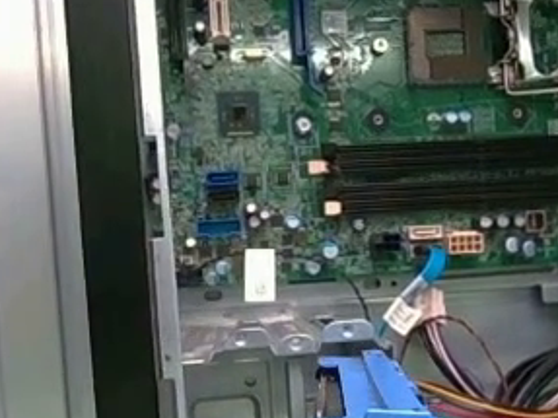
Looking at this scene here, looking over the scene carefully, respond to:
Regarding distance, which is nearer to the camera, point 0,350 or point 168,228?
point 168,228

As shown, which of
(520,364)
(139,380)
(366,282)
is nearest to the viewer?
(139,380)

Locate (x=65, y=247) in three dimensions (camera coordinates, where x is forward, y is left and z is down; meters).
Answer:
(0.412, 0.112, 0.021)

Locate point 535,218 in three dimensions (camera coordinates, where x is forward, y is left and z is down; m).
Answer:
(0.402, -0.136, 0.005)

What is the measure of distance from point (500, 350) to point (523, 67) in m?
0.152

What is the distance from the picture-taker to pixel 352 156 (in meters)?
0.398

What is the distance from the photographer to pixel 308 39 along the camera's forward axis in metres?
0.404

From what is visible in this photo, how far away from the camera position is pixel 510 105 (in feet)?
1.350

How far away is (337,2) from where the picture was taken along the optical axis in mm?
410

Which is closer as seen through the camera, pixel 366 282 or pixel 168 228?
pixel 168 228

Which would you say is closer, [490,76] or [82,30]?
[82,30]

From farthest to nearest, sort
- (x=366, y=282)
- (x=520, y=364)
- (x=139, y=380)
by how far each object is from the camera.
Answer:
(x=366, y=282)
(x=520, y=364)
(x=139, y=380)

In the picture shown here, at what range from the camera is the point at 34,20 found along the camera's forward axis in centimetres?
41.9

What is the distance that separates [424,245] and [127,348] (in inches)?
7.91

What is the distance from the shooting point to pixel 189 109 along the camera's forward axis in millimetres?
401

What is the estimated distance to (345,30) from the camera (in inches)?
16.12

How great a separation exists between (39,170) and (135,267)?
0.197 metres

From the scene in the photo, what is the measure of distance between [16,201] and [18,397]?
0.103m

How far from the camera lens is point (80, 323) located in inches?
16.11

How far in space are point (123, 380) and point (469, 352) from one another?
9.13 inches

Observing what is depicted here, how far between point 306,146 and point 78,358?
0.538 feet

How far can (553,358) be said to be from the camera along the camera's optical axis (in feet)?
1.201

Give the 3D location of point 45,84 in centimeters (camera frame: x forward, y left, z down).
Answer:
(41.8, 12.1, -6.4)
